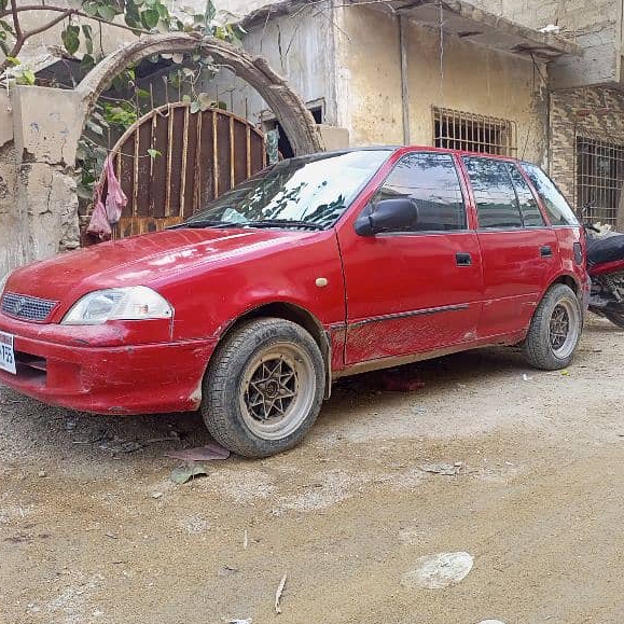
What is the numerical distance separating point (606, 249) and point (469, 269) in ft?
11.8

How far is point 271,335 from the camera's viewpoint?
142 inches

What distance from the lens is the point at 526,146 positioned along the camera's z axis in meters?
10.9

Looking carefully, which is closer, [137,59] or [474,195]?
[474,195]

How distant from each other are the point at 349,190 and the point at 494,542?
2.26 m

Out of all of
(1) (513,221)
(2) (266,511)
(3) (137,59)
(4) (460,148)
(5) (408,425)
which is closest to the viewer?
(2) (266,511)

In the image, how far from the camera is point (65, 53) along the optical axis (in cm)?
879

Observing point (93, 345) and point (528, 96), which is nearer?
point (93, 345)

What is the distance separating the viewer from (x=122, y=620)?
7.39 ft

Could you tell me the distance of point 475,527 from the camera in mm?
2887

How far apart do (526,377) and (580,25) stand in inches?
303

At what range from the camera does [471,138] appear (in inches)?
408

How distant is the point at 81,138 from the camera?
616cm

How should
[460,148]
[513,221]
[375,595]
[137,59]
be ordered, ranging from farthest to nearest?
[460,148]
[137,59]
[513,221]
[375,595]

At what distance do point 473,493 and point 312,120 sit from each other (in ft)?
17.0

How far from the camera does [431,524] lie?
292cm

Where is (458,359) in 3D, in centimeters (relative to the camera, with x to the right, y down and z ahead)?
(130, 42, 615)

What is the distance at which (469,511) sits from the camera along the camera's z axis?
120 inches

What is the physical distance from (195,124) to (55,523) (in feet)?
16.6

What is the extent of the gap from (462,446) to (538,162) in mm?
8416

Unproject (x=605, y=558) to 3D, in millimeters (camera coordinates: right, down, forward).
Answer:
(1106, 931, 2620)

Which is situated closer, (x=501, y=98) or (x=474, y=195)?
(x=474, y=195)

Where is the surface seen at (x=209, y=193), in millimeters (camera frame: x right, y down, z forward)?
(-1083, -1254, 7354)
